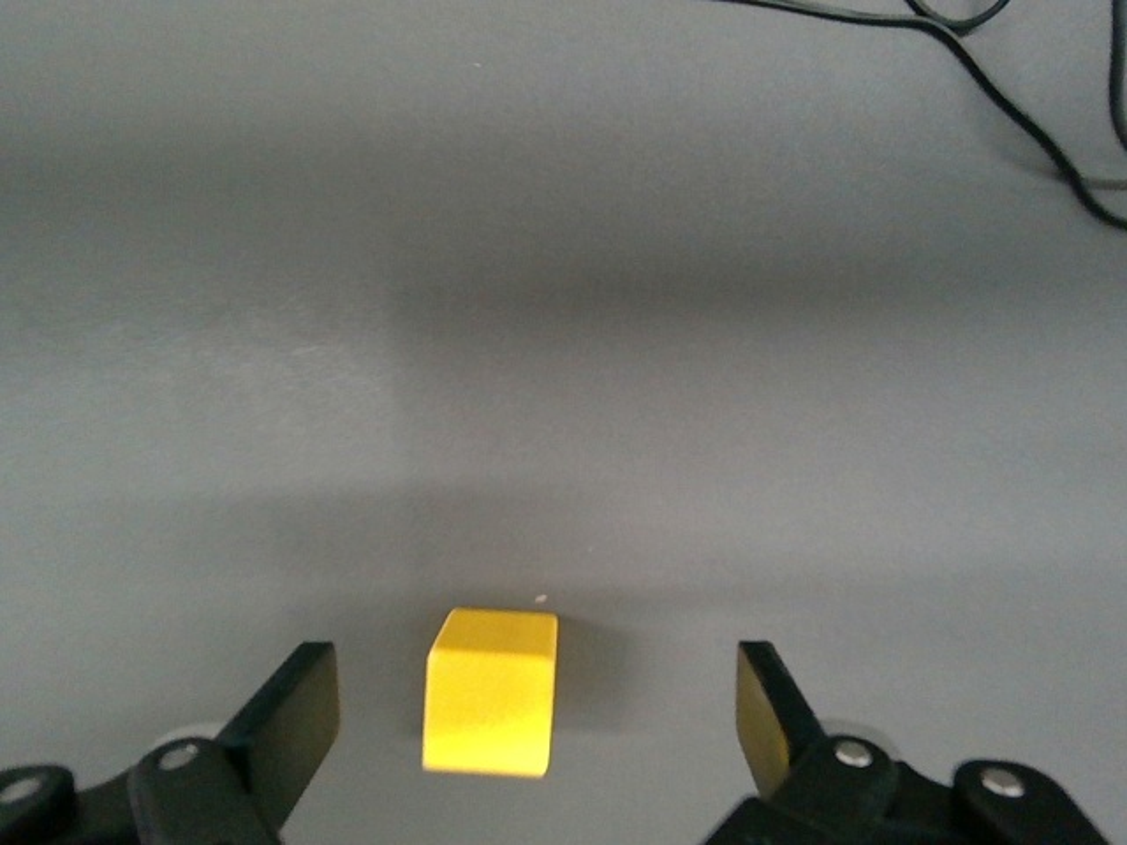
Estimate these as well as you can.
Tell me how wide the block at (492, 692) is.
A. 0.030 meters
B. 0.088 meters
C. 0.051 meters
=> C
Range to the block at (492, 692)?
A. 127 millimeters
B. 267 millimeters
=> B
